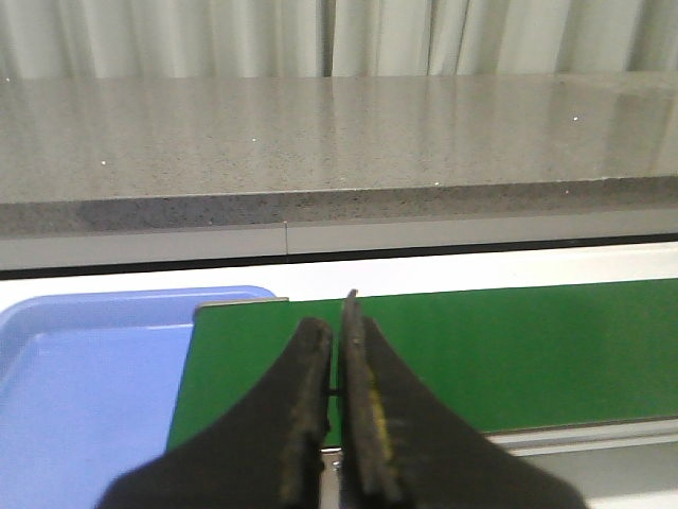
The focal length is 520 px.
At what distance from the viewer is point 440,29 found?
3.539ft

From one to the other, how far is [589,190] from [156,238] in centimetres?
50.5

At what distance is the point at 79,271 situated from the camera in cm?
61.0

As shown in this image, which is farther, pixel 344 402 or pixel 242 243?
pixel 242 243

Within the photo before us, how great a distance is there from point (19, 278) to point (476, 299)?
1.675ft

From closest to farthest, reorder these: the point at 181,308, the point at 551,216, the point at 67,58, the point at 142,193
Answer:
1. the point at 181,308
2. the point at 142,193
3. the point at 551,216
4. the point at 67,58

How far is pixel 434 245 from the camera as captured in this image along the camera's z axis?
63.4 cm

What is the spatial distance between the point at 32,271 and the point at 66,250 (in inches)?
2.00

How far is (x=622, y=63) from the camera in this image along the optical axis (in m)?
1.143

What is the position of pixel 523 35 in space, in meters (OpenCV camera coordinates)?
(0.395, -0.419, 1.124)

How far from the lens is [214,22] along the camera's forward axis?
3.543ft

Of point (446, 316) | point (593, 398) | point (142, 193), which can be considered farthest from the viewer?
point (142, 193)

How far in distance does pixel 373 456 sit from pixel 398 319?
355mm

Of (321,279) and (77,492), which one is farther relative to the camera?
(321,279)

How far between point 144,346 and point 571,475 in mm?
371

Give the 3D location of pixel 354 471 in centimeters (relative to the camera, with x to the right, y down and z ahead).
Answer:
(0.2, 3.5, 7.6)

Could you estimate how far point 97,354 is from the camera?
483mm

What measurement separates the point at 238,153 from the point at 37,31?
658 mm

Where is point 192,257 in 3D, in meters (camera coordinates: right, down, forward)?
(-0.174, 0.031, 0.615)

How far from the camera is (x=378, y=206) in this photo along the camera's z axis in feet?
1.964

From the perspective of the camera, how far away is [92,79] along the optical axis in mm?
1115

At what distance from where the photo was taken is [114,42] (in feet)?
3.498

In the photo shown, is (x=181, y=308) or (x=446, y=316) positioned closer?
(x=446, y=316)
